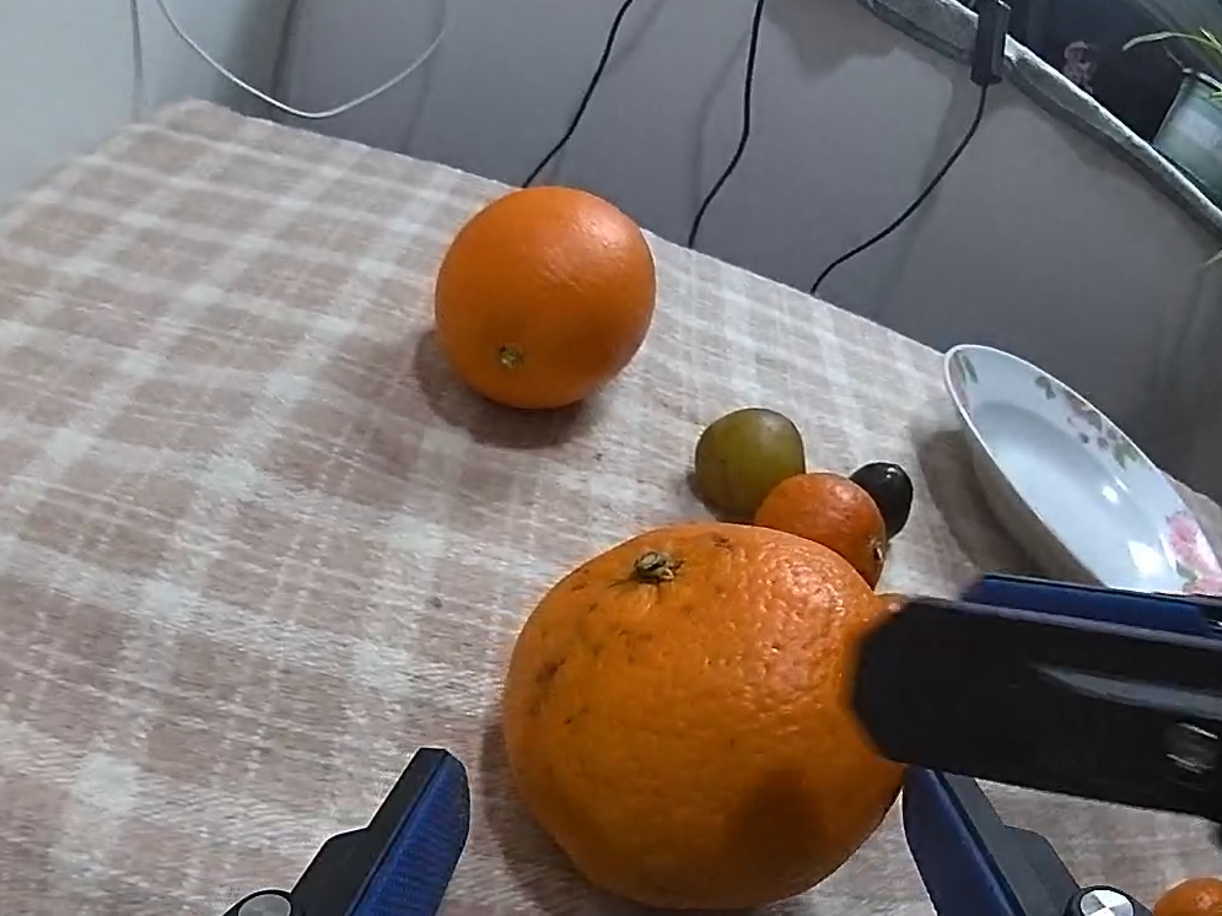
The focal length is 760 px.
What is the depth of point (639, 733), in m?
0.11
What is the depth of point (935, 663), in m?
0.08
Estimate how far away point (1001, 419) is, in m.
0.34
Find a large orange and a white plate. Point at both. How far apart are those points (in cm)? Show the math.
Large orange: at (687, 744), depth ~ 10.5 cm
White plate: at (1061, 473), depth ~ 35.0 cm
Gap in the image plane ~ 20.2 cm
Depth gap = 35.0 - 10.5 = 24.5 cm
Total distance = sqrt(gap in the image plane**2 + depth gap**2) = sqrt(20.2**2 + 24.5**2) = 31.8 cm
